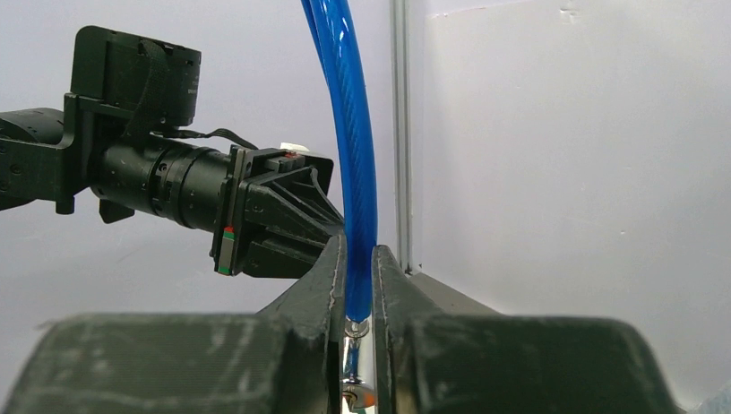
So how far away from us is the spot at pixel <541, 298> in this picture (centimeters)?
73.5
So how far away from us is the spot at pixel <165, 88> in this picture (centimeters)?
25.6
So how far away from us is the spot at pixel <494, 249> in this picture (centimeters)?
80.2
